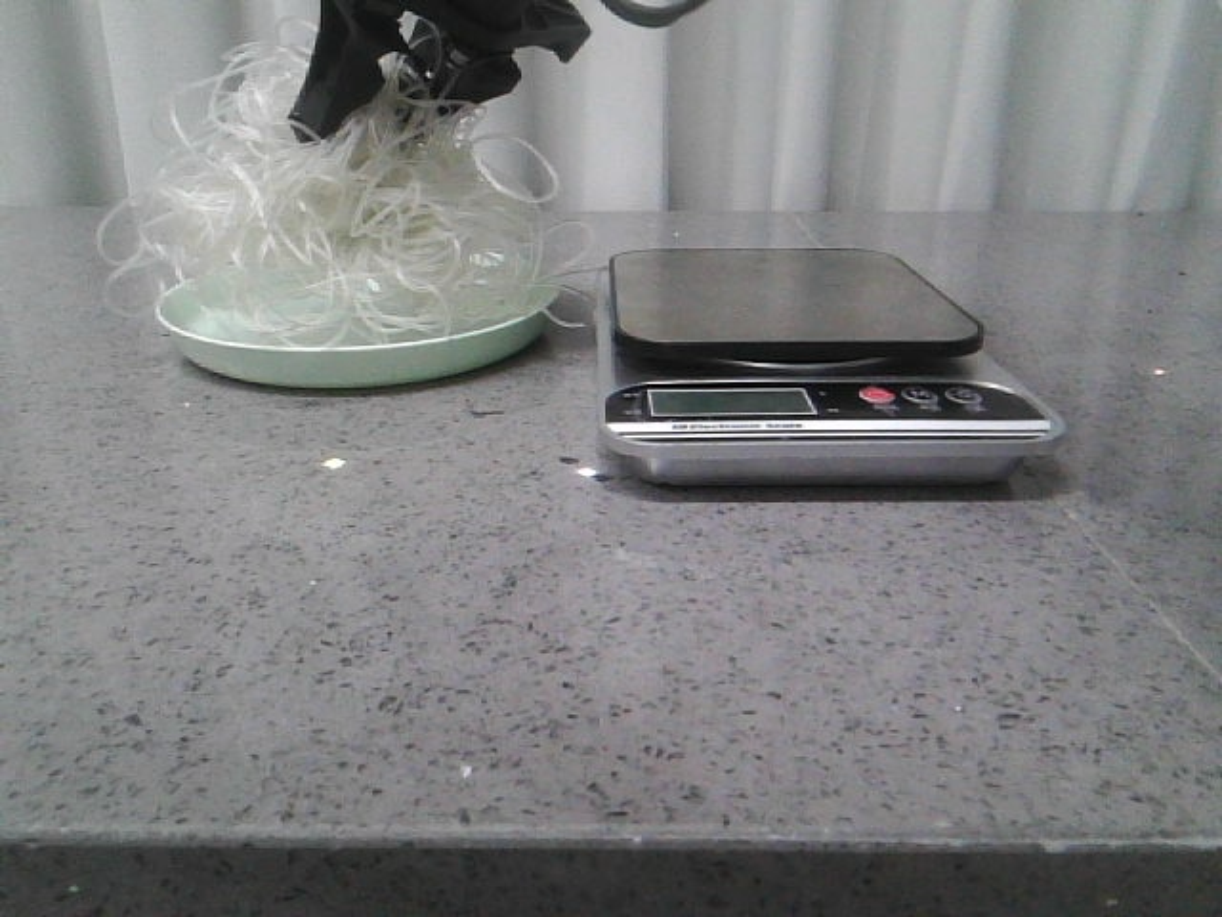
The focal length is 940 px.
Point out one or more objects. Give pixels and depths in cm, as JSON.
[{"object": "black silver kitchen scale", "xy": [776, 363], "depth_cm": 34.0}]
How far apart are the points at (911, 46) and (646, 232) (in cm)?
27.2
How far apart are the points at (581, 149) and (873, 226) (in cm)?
26.4
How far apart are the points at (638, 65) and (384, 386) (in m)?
0.452
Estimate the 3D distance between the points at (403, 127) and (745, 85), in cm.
49.2
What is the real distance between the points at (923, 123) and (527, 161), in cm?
33.6
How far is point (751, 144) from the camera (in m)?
0.802
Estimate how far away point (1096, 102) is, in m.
0.786
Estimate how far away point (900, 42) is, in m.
0.782
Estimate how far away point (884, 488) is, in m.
0.299
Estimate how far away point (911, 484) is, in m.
0.299
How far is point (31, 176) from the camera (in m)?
0.773
